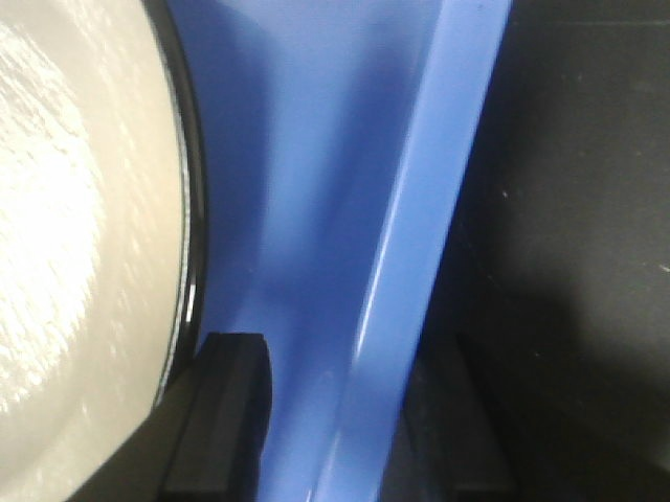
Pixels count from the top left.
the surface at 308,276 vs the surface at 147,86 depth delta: 1.1 in
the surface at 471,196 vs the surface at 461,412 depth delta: 1.9 in
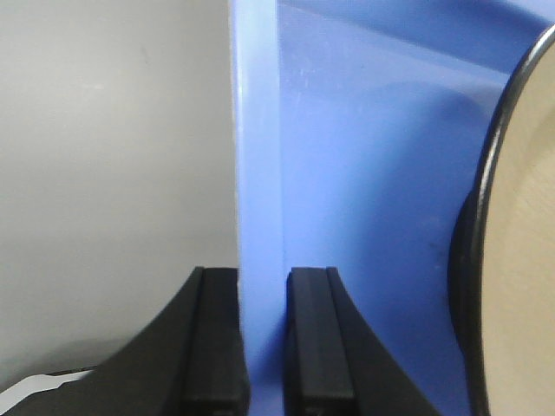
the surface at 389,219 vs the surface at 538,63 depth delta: 2.1 in
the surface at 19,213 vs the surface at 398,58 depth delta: 32.3 in
